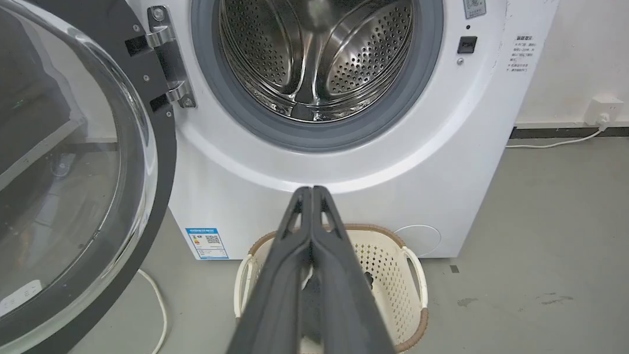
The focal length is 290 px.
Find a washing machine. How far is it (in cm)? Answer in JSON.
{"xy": [190, 93], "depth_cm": 42.7}
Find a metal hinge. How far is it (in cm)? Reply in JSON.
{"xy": [161, 37], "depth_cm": 36.6}
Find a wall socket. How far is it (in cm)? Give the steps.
Location: (603, 105)
Endpoints: (586, 111), (621, 111)
Span in pixels = 621 - 586 = 35 px
Physical span ≈ 11.2 cm
Distance from the camera = focal length × physical span / span in pixels = 290 × 11.2 / 35 = 92.8 cm
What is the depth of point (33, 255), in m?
0.281
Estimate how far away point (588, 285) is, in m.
0.593
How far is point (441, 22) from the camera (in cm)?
36.0
